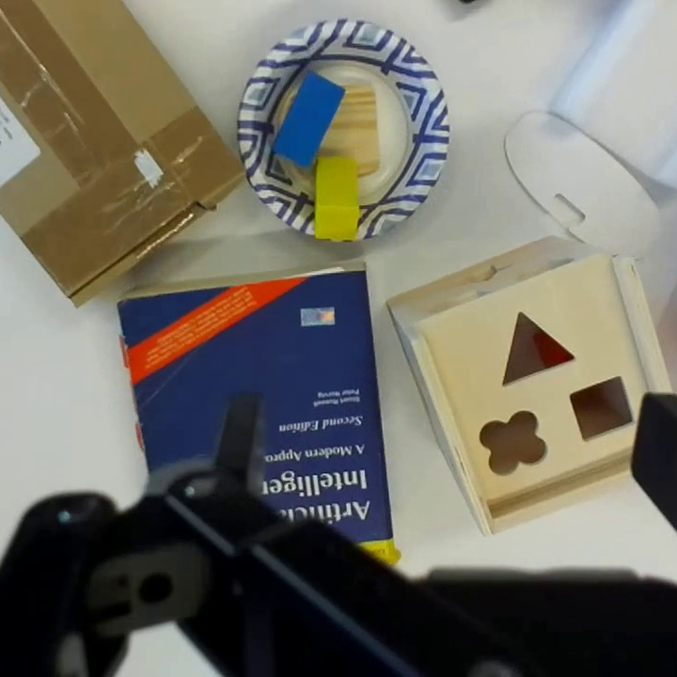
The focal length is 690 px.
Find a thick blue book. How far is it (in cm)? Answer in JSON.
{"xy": [265, 375], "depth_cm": 51.9}
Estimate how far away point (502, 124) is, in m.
0.525
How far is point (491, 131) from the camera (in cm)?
52.6
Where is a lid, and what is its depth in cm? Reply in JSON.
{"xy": [478, 375], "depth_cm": 42.9}
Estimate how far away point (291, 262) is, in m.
0.545
